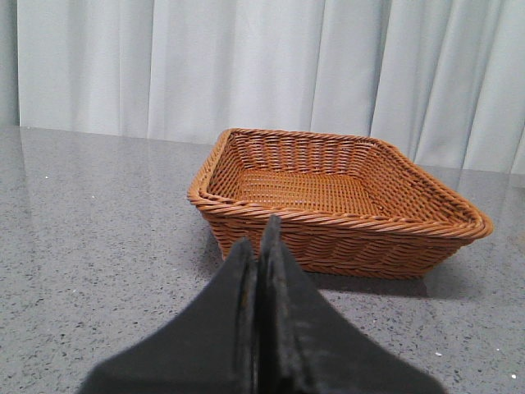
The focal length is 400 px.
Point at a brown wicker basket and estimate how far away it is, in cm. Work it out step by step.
Location: (372, 227)
Endpoints: (190, 189), (489, 219)
Span in pixels = √((489 − 190)² + (219 − 189)²) = 301 px
True span ≈ 23.8 cm
Distance = focal length × true span / span in pixels = 400 × 23.8 / 301 = 31.6 cm
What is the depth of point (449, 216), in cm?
36.4
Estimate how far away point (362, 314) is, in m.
0.295
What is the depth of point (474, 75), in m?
0.755
